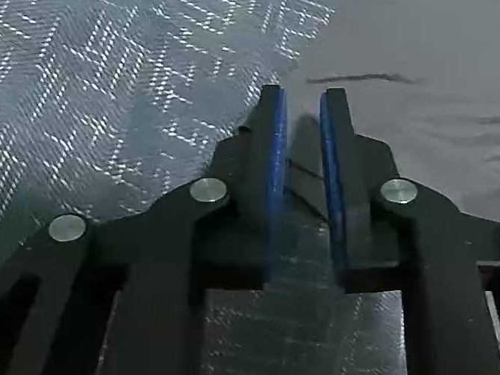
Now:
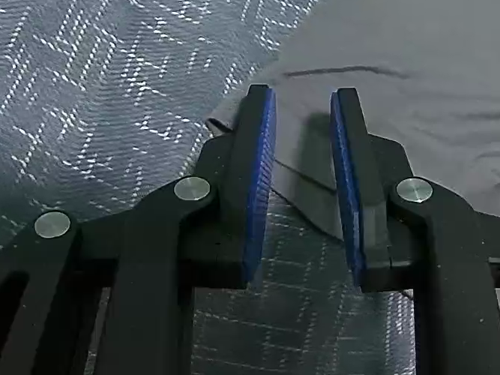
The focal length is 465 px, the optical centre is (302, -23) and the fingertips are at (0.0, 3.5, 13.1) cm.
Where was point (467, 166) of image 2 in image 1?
[472, 170]
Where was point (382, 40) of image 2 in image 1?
[394, 48]
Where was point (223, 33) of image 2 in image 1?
[246, 43]
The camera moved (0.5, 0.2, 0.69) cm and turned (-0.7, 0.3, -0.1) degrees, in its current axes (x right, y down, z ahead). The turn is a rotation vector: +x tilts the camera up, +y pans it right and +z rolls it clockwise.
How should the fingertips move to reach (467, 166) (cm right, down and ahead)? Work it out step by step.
Match in image 1: (472, 170)
Lens distortion: too large to triangulate
Estimated depth ≈ 15.2 cm
Right of the camera ≈ 6.0 cm
Down from the camera ≈ 6.9 cm
From the fingertips = (right, down, depth) − fingertips = (6.0, 6.9, 15.2) − (0.0, 3.5, 13.1) = (6.0, 3.4, 2.1) cm
Between the fingers? no
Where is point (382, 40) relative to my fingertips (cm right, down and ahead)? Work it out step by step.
Match in image 1: (394, 48)
Lens distortion: small
Without the rotation = (394, 48) rotated by (0.7, -0.3, 0.1) degrees = (391, 42)
Disparity in x = 391 − 382 = 9 px, too small to triangulate
Estimated depth ≈ 16.3 cm
Right of the camera = (x − centre x) × depth ÷ focal length = (382 − 302) × 16.3 ÷ 465 = 2.8 cm
Down from the camera = (y − centre y) × depth ÷ focal length = (40 − (-23)) × 16.3 ÷ 465 = 2.2 cm
From the fingertips = (right, down, depth) − fingertips = (2.8, 2.2, 16.3) − (0.0, 3.5, 13.1) = (2.8, -1.3, 3.2) cm
Between the fingers? no
